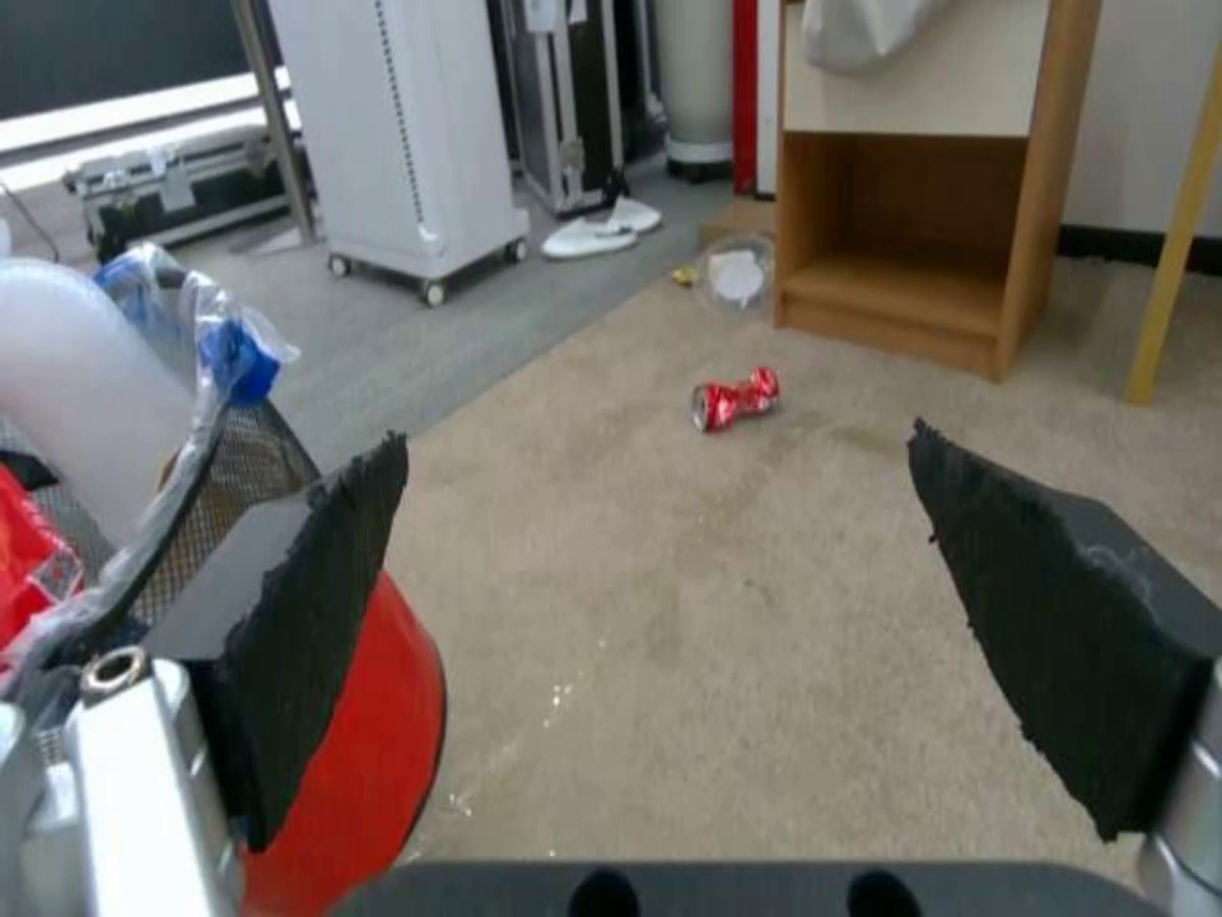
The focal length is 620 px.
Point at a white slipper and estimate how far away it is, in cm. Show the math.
Location: (579, 240)
Opposite edges: (542, 244), (630, 229)
Size in pixels = sqrt((630 - 542)^2 + (244 - 229)^2) = 89 px
Physical size: about 24.7 cm
Depth = focal length * physical size / size in pixels = 620 * 24.7 / 89 = 172.1 cm
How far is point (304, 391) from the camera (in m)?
1.301
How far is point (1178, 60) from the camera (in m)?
1.045
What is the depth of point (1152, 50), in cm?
106.0
